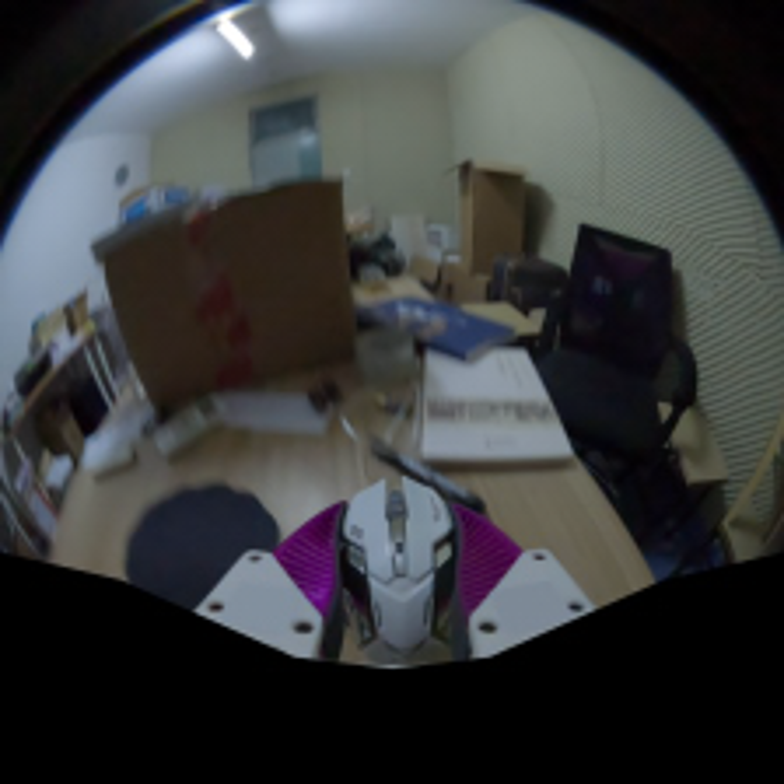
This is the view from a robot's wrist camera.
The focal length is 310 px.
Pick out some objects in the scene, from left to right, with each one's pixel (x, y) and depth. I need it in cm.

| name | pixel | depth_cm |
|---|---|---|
| black round mouse pad | [187, 540] | 24.0 |
| cardboard box | [243, 292] | 40.0 |
| white paper | [246, 411] | 43.0 |
| black pen | [383, 453] | 33.0 |
| white paper | [407, 232] | 294.7 |
| blue book | [439, 327] | 56.2 |
| cardboard box | [456, 285] | 225.4 |
| cardboard box | [491, 197] | 160.6 |
| white book | [495, 407] | 37.2 |
| black bag | [526, 281] | 151.2 |
| black office chair | [610, 362] | 98.5 |

